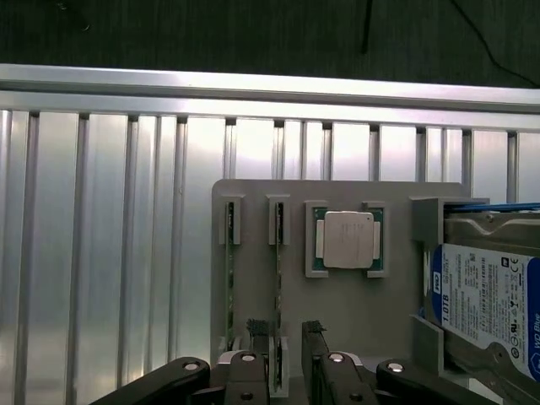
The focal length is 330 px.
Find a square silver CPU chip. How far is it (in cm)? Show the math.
Pixel: (348, 228)
Edges: (347, 268), (349, 212)
Size in pixels = sqrt((349 - 347)**2 + (268 - 212)**2) = 56 px
Physical size ~ 4.3 cm
Depth = focal length * physical size / size in pixels = 330 * 4.3 / 56 = 25.3 cm
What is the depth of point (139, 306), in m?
0.26
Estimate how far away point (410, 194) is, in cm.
27.0
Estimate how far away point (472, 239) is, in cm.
20.2
